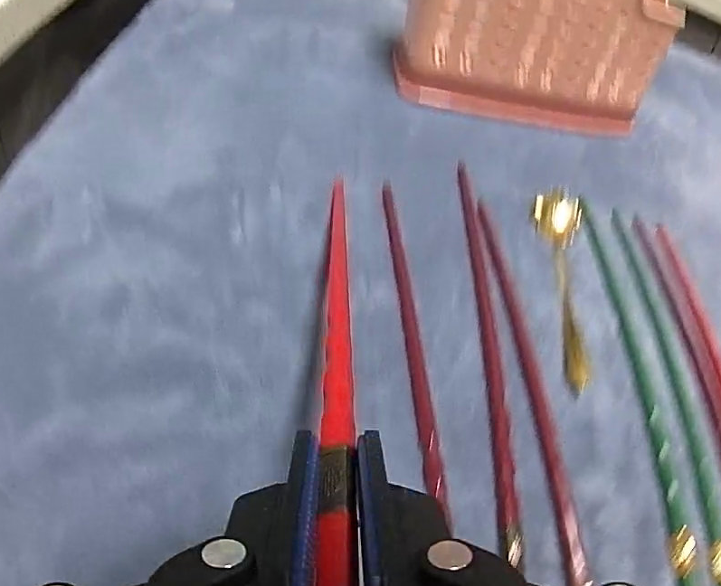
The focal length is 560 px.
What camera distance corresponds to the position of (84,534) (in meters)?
0.172

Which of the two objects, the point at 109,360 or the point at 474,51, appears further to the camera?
the point at 474,51

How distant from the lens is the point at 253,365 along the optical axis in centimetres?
22.5

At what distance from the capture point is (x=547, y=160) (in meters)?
0.341

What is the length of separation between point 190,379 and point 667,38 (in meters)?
0.365

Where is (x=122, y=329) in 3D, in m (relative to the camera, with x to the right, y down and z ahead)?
(-0.103, 0.016, 0.226)

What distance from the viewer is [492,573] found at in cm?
6.6

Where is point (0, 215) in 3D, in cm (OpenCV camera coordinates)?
(-19.5, -4.3, 25.5)

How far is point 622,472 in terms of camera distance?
8.55 inches

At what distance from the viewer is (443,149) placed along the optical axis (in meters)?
0.329

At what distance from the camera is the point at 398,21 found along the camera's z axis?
432 millimetres

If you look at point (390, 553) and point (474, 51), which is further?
point (474, 51)

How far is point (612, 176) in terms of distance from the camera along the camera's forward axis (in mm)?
343

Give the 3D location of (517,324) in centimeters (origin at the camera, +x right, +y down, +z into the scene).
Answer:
(7.3, 1.4, 25.4)

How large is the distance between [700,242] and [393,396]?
0.803 ft

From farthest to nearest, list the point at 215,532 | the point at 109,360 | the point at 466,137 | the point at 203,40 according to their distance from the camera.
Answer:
the point at 203,40
the point at 466,137
the point at 109,360
the point at 215,532

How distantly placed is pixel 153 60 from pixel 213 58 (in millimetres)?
44

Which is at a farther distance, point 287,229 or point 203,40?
point 203,40

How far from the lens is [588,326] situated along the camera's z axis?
26.3 cm

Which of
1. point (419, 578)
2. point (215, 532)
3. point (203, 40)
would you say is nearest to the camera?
point (419, 578)

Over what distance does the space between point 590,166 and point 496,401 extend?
0.200 m

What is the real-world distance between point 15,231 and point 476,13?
0.293m

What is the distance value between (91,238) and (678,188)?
38.1cm
